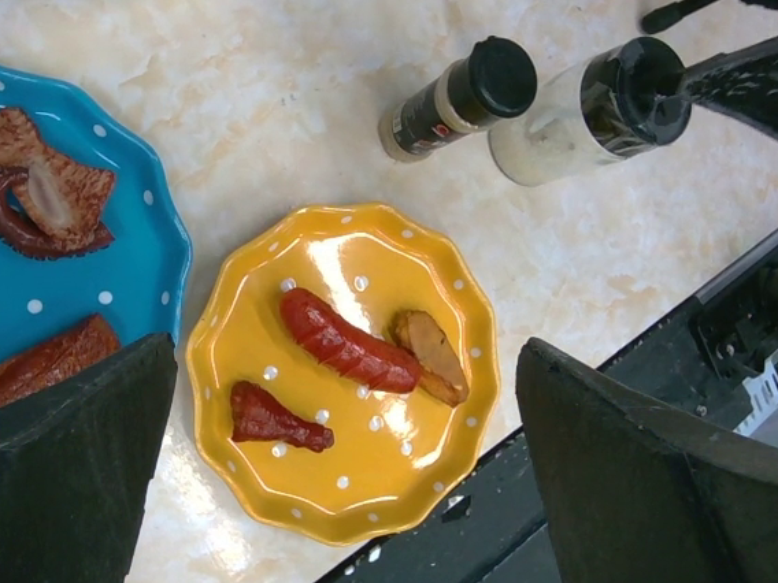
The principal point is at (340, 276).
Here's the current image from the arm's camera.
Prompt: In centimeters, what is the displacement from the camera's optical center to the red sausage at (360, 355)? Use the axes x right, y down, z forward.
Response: (1.2, 4.3, 32.8)

